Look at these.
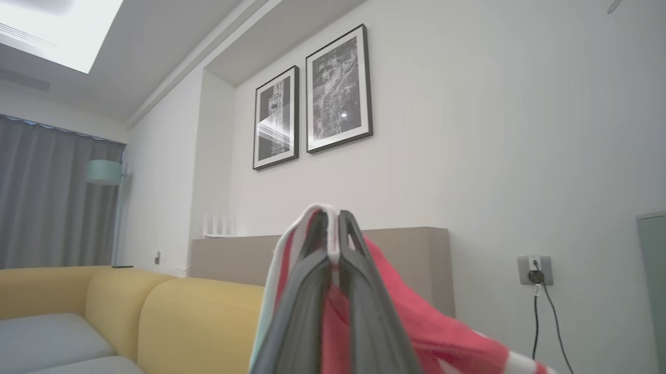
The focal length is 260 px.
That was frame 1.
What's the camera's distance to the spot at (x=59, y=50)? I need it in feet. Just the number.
6.0
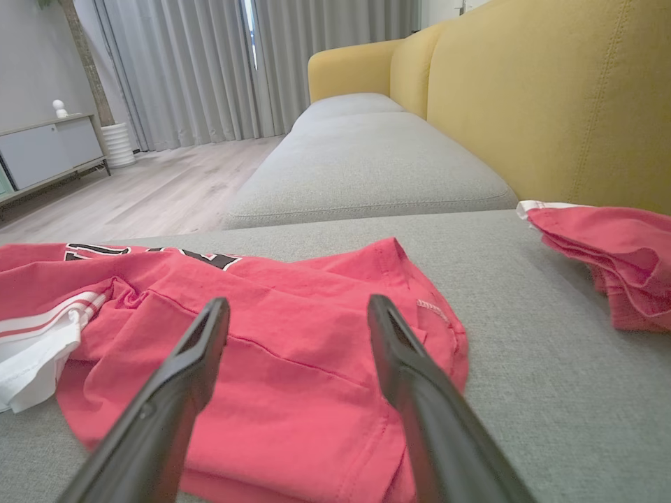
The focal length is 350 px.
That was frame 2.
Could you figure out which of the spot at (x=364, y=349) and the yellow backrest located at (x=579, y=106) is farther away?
yellow backrest located at (x=579, y=106)
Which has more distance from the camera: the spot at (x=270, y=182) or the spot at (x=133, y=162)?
spot at (x=133, y=162)
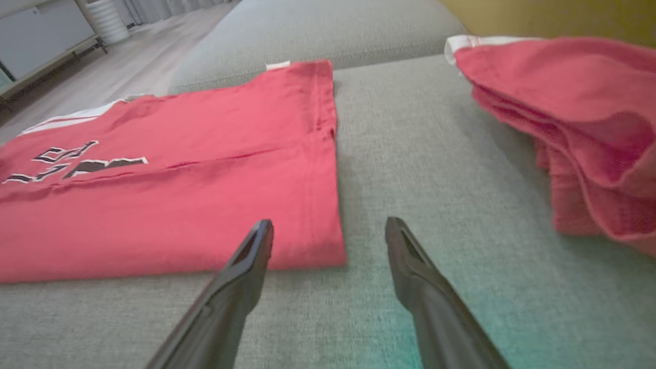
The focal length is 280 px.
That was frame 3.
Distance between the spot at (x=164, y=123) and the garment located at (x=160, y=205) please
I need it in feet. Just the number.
0.4
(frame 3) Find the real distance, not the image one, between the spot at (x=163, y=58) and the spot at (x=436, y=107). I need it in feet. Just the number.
7.4
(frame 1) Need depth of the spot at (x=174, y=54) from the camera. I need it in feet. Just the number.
6.4
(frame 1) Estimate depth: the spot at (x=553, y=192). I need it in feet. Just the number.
2.6
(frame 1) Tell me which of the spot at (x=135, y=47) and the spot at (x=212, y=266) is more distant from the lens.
spot at (x=135, y=47)
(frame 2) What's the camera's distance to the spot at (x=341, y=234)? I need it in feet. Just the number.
1.3
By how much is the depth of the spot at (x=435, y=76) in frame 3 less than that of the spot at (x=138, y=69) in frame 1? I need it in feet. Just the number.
6.0
